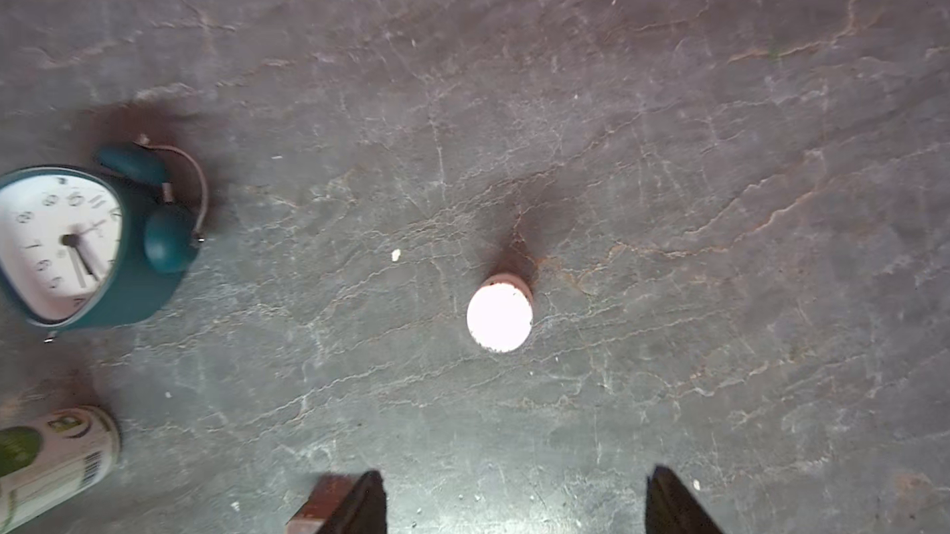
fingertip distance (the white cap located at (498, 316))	12 cm.
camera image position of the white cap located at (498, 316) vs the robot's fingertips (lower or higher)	Higher.
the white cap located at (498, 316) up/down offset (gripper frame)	Down 4 cm.
